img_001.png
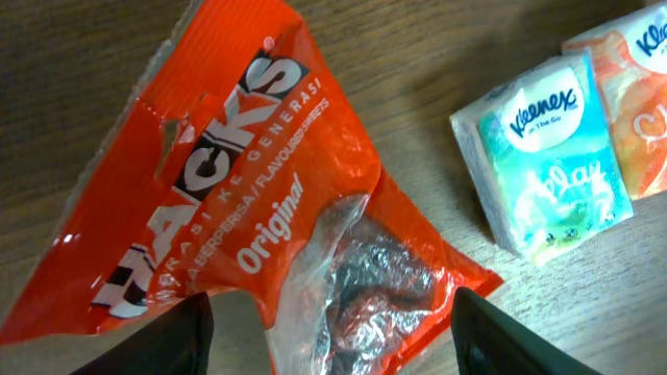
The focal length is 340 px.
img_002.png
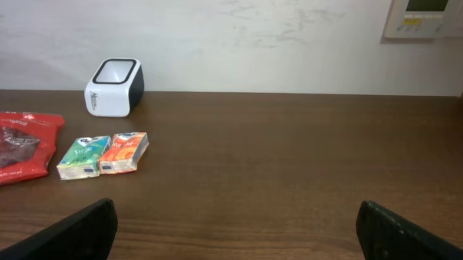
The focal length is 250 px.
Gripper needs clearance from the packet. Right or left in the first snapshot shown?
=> left
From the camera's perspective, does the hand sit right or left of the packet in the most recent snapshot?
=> right
